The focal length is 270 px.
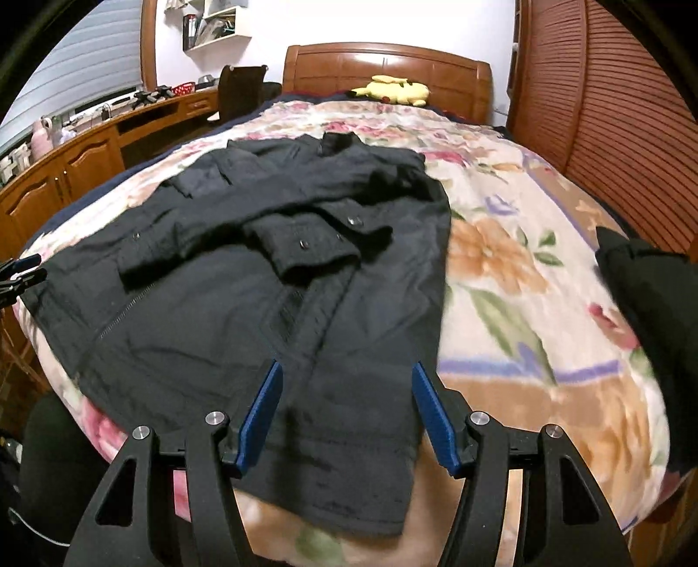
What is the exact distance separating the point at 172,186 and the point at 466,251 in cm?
43.3

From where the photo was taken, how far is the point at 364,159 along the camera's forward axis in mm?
330

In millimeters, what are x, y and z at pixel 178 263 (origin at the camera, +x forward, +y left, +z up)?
(220, 141, 38)

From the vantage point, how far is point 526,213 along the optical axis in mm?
330

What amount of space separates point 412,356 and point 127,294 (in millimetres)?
228

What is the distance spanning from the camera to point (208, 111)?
1.55 meters

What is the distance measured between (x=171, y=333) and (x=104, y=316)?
83 mm

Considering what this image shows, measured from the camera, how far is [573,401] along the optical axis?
0.14 m

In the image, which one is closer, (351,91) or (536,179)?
(536,179)

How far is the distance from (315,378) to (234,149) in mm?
496

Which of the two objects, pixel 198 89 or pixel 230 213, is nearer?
pixel 230 213

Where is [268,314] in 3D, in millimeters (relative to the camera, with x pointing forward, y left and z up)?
(179, 46, -5)

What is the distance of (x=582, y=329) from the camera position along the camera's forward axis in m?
0.19

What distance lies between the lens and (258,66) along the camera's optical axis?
1241 millimetres

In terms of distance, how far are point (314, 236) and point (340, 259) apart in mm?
28

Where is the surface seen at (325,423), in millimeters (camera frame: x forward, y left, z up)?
(131, 8, -56)

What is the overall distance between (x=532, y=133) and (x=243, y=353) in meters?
1.48

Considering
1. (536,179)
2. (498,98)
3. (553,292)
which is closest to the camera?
(553,292)

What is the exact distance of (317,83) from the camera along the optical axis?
4.970ft

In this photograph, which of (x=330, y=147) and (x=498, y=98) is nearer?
(x=330, y=147)

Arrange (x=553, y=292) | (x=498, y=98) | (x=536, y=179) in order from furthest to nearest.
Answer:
(x=498, y=98) > (x=536, y=179) > (x=553, y=292)

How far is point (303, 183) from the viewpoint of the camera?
0.27m

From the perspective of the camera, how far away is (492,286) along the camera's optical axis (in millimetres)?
220
